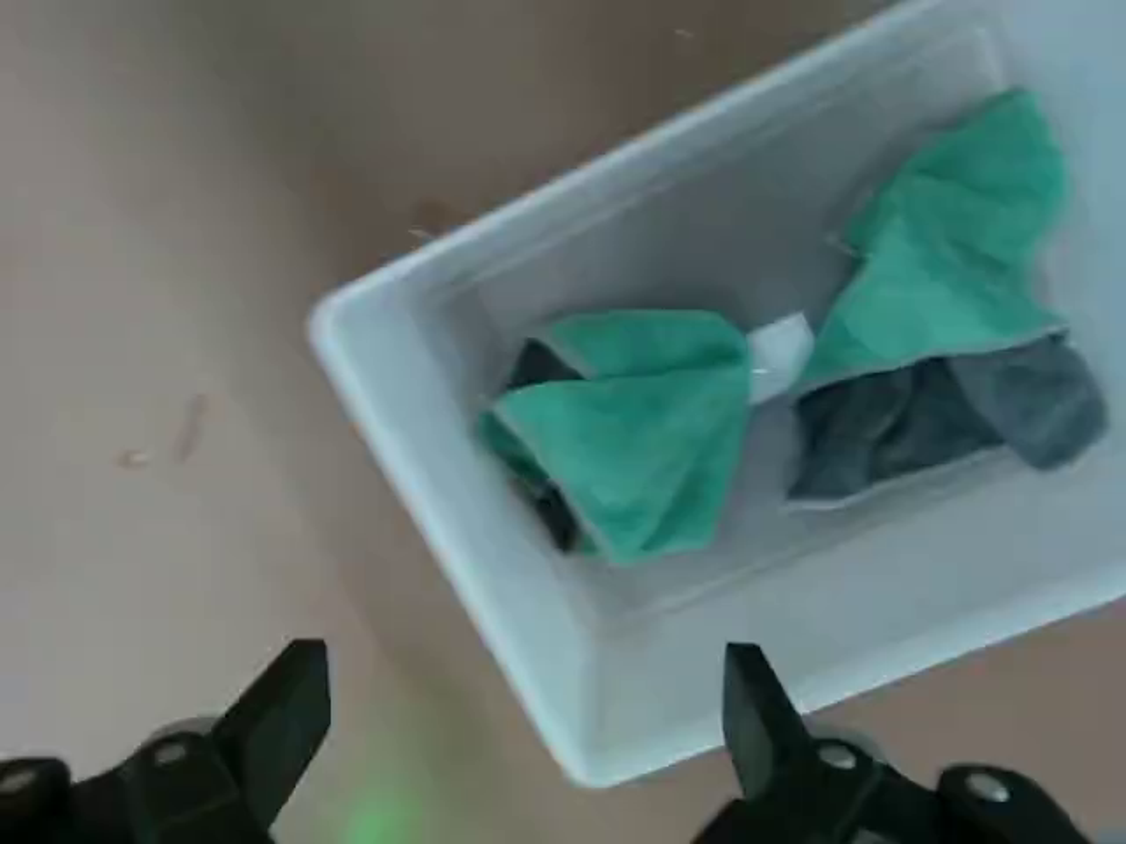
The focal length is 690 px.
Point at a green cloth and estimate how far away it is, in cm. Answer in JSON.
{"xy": [639, 440], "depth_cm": 32.3}
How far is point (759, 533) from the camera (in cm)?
38.2
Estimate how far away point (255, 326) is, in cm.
35.2
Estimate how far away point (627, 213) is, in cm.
32.8
